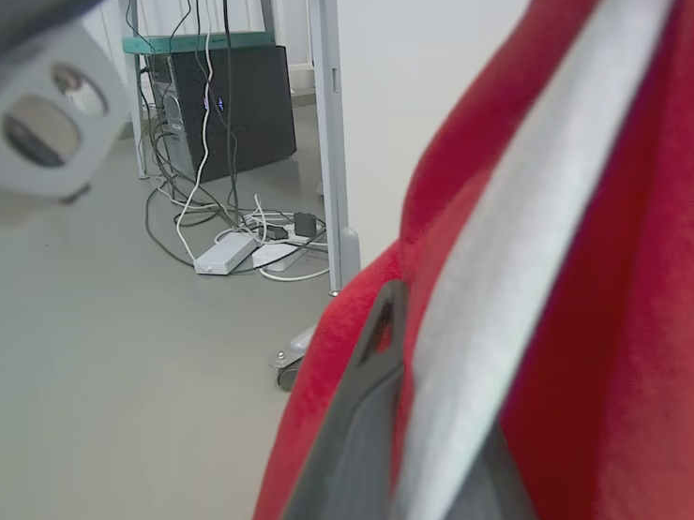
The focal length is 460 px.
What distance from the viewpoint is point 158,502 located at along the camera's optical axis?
65.6cm

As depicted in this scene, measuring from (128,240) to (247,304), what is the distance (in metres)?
0.561

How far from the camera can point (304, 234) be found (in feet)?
4.464

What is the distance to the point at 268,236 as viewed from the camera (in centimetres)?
136.7

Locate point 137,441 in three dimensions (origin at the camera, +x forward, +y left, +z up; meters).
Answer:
(0.758, 0.326, -0.286)

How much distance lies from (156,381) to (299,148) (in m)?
1.545

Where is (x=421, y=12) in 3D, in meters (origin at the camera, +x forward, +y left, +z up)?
(0.588, -0.095, 0.319)

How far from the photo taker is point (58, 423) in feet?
2.647

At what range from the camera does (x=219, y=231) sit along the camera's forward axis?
146.1 cm

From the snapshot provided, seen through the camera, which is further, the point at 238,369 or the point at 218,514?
the point at 238,369

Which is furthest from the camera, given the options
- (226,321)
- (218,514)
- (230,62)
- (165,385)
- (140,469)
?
(230,62)

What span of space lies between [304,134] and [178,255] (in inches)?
46.04

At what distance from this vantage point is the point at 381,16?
0.637 metres

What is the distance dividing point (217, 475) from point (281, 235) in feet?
2.548

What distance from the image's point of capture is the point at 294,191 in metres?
1.732

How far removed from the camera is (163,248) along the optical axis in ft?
4.550

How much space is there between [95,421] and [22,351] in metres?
0.310

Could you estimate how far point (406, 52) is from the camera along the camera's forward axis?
626 mm

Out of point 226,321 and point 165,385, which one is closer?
point 165,385

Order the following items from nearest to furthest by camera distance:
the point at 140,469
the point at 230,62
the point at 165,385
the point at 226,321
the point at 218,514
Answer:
the point at 218,514
the point at 140,469
the point at 165,385
the point at 226,321
the point at 230,62

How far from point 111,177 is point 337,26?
159.1 centimetres

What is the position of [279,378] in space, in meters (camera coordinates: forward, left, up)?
(0.829, 0.118, -0.211)

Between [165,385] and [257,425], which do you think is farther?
[165,385]
